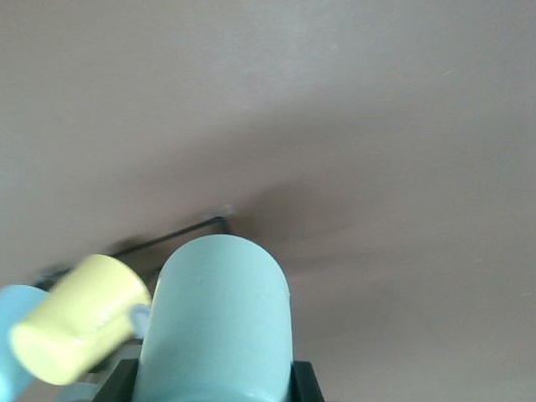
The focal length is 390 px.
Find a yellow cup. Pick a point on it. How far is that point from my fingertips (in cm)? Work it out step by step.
Where the fingertips would meet: pixel (218, 379), depth ≈ 16.4 cm
Yellow cup: pixel (79, 322), depth ≈ 27.6 cm
Forward = object depth − fingertip depth = 27.6 − 16.4 = 11.2 cm
Right of the fingertips ≈ -10.7 cm
Down from the fingertips ≈ 0.0 cm
Distance = √(forward² + right² + down²) = √(11.2² + (-10.7)² + 0.0²) = 15.5 cm
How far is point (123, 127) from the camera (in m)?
0.36
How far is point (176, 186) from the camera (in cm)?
38.0
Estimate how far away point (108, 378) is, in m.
0.14
